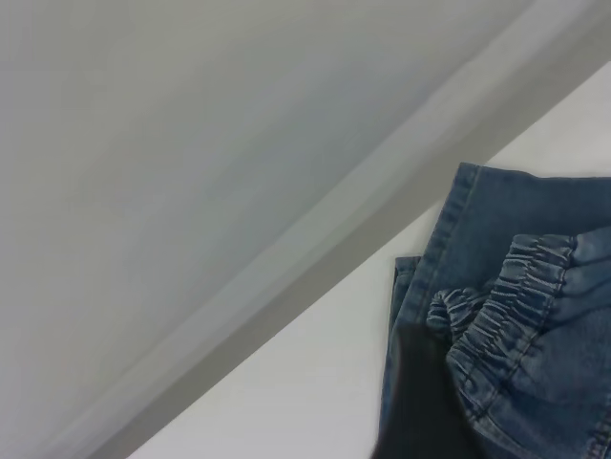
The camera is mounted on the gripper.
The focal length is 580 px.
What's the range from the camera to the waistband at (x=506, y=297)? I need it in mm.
487 millimetres
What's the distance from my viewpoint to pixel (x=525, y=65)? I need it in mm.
555 millimetres
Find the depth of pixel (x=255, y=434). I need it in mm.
537 millimetres
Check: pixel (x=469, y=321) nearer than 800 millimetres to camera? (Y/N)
Y
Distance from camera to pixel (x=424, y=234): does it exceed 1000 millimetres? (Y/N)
N
